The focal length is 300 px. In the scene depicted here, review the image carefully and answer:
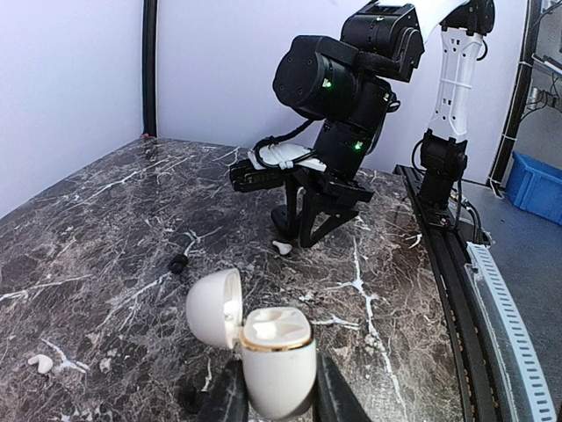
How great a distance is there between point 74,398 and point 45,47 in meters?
0.61

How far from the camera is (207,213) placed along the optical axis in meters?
0.46

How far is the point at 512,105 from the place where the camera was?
0.57 meters

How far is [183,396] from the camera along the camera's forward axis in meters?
0.21

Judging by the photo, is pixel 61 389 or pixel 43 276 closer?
pixel 61 389

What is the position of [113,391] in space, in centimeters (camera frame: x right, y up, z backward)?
(-13.6, -15.3, -20.1)

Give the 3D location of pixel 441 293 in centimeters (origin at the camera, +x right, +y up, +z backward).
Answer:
(21.6, -10.4, -33.9)

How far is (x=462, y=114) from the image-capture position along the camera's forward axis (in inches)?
16.71

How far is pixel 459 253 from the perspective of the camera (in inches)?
16.30

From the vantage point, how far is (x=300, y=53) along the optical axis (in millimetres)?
235

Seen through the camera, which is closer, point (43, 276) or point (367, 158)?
point (43, 276)

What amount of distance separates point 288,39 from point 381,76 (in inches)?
19.83

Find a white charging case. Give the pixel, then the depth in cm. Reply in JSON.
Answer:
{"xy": [277, 356], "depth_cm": 7.2}

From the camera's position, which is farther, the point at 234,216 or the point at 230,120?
the point at 230,120

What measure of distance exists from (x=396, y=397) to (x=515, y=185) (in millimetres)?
685

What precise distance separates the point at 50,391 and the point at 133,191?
38.3 cm

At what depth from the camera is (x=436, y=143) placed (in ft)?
1.56

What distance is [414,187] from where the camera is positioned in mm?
612
